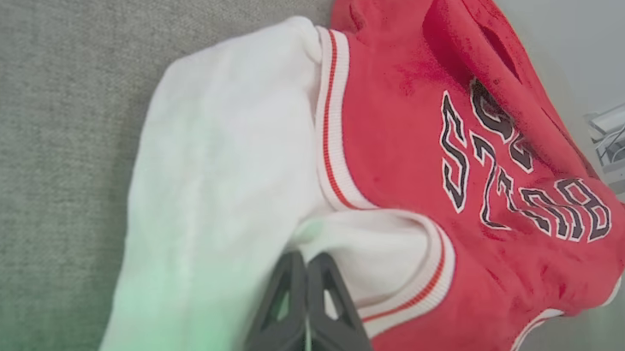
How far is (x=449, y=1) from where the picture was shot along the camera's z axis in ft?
0.73

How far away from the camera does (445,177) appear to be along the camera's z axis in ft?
0.65

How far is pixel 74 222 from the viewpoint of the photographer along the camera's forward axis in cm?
9.6

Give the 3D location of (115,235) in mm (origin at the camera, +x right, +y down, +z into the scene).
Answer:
(-48, 15, 101)

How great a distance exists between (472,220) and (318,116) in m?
0.10

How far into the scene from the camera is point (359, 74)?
0.17m

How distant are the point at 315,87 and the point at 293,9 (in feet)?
0.12

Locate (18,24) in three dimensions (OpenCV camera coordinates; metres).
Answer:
(-0.071, -0.037, 0.101)

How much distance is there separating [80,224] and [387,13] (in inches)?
6.46

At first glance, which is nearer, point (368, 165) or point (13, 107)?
point (13, 107)

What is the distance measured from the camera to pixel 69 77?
0.10 m

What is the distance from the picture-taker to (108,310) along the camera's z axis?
3.78 inches

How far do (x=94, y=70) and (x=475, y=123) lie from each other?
193 millimetres

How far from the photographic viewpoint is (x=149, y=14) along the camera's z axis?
0.403 feet

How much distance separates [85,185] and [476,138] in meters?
0.20

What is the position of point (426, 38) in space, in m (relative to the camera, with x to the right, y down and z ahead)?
(0.059, -0.071, 0.221)

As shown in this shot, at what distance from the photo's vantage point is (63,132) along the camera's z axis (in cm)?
10.0

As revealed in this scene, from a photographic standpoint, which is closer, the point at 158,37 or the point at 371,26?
the point at 158,37

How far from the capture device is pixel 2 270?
0.09 metres

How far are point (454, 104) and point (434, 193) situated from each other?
0.06 metres
